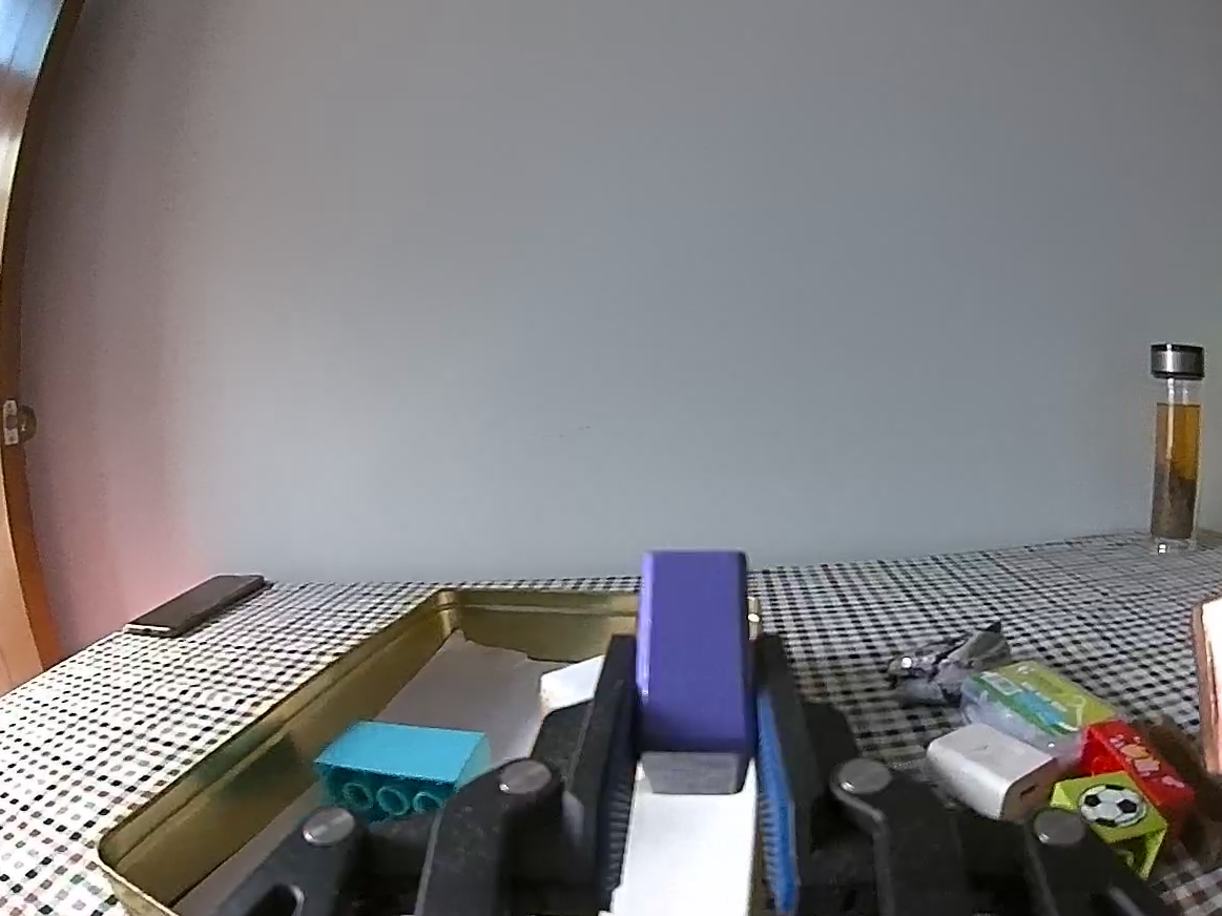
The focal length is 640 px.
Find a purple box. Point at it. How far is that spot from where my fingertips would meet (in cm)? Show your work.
Where the fingertips would meet: pixel (692, 658), depth: about 13.1 cm
Purple box: pixel (690, 635), depth: about 10.6 cm
Forward = object depth - fingertip depth = 10.6 - 13.1 = -2.5 cm
Right of the fingertips: about 0.0 cm
Down from the fingertips: about -1.1 cm
Straight-line distance = sqrt(forward^2 + right^2 + down^2) = sqrt((-2.5)^2 + 0.0^2 + (-1.1)^2) = 2.7 cm
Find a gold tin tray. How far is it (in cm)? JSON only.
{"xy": [364, 682], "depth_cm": 27.9}
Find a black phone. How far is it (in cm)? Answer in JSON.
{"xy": [194, 606], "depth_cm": 44.7}
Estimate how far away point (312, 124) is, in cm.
51.4
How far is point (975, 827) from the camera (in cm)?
7.1
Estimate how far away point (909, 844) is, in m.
0.064
